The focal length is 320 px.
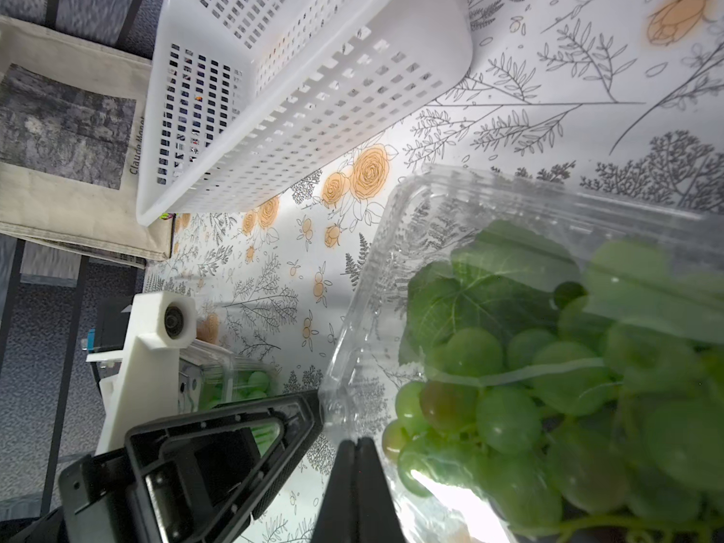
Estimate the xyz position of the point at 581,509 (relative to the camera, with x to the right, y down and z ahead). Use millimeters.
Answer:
(59, 60, 89)

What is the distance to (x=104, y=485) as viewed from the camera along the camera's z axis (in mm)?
133

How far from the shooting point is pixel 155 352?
180 millimetres

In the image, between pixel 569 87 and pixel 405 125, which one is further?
pixel 405 125

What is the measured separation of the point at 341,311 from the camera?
0.832ft

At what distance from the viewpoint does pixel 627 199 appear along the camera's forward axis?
0.14 m

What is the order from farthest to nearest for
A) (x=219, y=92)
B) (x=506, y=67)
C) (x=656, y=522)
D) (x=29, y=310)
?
1. (x=29, y=310)
2. (x=219, y=92)
3. (x=506, y=67)
4. (x=656, y=522)

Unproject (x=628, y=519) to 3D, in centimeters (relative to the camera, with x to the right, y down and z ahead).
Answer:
(6.9, 6.0, 8.6)

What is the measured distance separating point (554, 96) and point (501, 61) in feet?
0.14

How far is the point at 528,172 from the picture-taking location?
0.17m

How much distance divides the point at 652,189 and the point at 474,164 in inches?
3.27

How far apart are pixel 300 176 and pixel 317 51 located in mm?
160

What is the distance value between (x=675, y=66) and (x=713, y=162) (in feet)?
0.14

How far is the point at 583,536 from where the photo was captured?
0.09 m

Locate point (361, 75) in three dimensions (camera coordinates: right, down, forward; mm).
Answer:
(-1, -95, 169)

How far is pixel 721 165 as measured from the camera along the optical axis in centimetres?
12.7

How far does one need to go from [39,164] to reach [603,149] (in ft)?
2.29

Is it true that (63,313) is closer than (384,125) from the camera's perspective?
No

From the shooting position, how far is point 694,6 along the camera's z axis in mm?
139

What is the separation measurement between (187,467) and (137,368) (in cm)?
5.8

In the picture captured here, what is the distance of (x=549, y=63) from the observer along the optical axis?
17.5 cm

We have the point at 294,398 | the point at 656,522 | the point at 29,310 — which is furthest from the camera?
the point at 29,310
